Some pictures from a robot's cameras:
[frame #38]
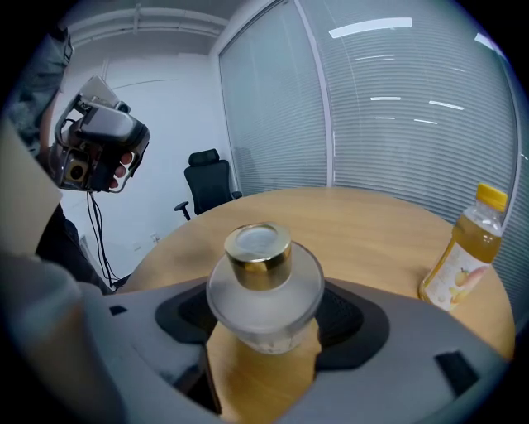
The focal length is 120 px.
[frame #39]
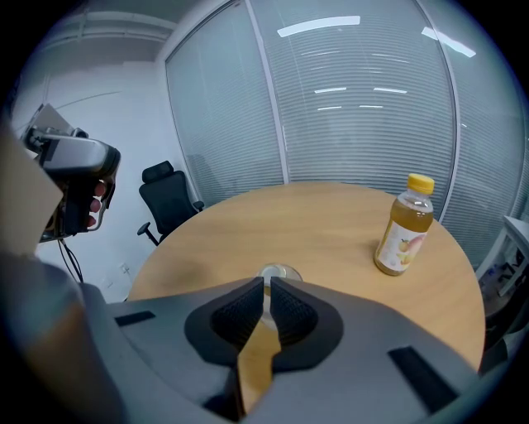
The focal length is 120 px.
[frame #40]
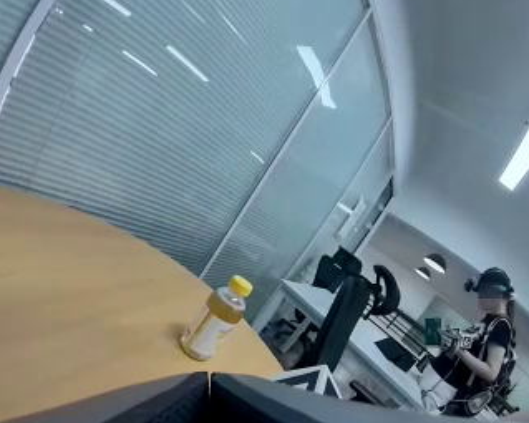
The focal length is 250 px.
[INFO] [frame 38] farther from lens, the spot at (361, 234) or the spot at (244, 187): the spot at (244, 187)
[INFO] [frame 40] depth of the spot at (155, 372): 0.30 metres
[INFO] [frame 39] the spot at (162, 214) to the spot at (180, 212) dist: 0.18 metres
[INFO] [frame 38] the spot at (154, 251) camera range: 0.28 metres
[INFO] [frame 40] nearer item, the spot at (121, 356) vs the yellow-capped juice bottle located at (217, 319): the spot at (121, 356)
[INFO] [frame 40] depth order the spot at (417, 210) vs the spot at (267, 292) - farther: the spot at (417, 210)
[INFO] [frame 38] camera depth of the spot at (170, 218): 1.25 metres
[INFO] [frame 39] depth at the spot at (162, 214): 1.08 metres
